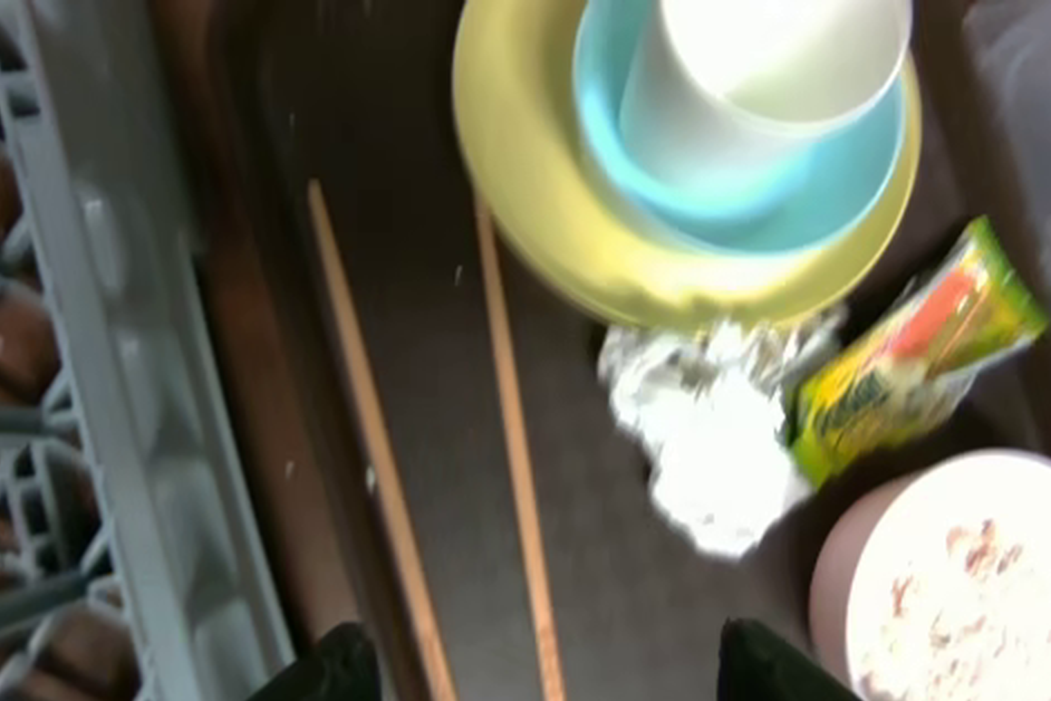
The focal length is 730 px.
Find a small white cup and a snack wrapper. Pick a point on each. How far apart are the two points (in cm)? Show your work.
Small white cup: at (755, 70), depth ≈ 20.0 cm
Snack wrapper: at (880, 398), depth ≈ 28.7 cm
Difference across the image ≈ 11.8 cm
Depth difference = 28.7 - 20.0 = 8.7 cm
Distance = √(difference across the image² + depth difference²) = √(11.8² + 8.7²) = 14.7 cm
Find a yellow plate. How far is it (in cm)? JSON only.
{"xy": [641, 280], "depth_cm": 27.3}
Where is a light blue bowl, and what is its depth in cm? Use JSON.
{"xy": [815, 197], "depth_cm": 25.6}
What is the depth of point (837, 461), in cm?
27.5
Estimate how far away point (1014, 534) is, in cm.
28.8
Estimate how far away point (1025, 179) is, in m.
0.308
